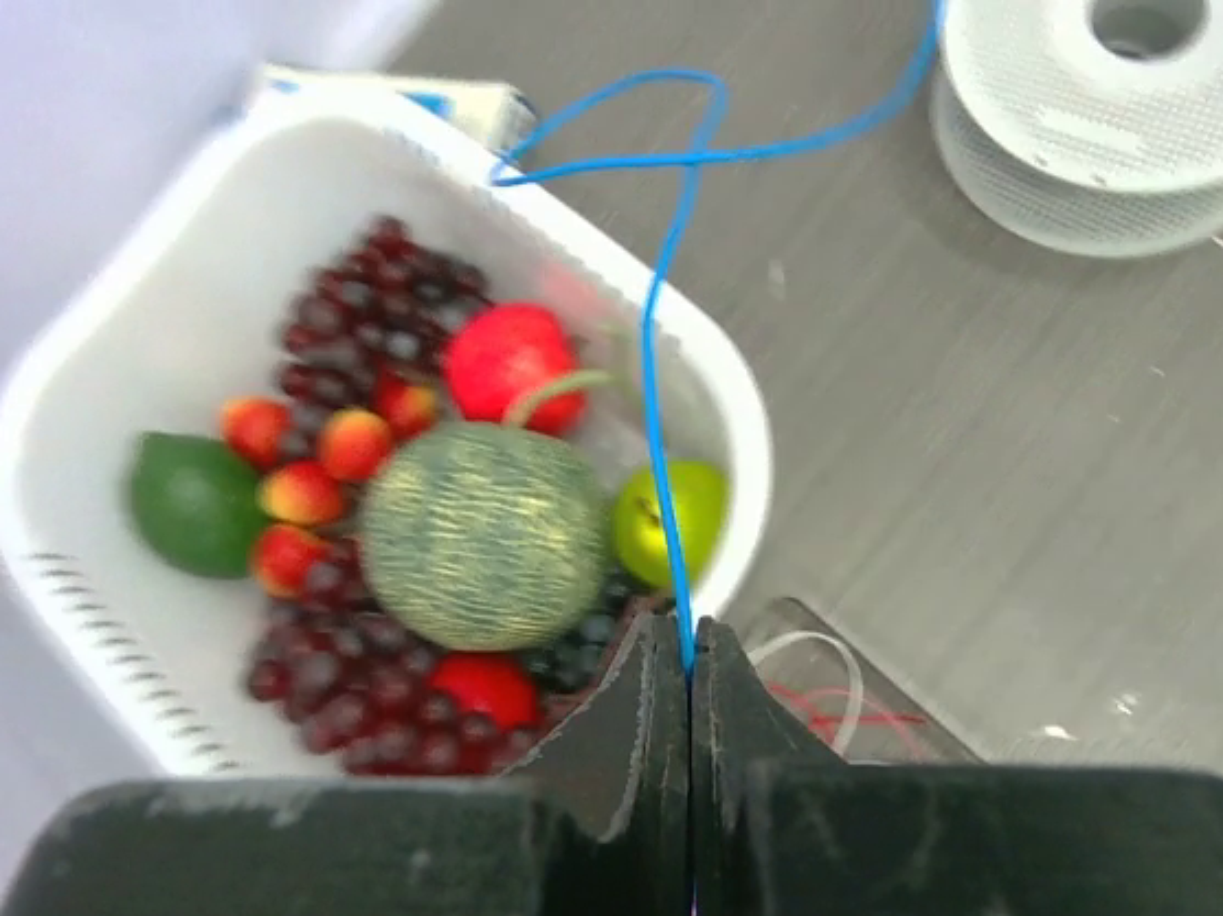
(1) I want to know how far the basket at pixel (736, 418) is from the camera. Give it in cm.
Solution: About 33.7 cm.
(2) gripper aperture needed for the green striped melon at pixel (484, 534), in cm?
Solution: About 11.5 cm.
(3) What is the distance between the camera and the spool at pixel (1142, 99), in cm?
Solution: About 41.4 cm.
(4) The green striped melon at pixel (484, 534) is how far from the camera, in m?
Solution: About 0.380 m.
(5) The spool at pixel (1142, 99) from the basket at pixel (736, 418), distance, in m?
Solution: About 0.271 m.
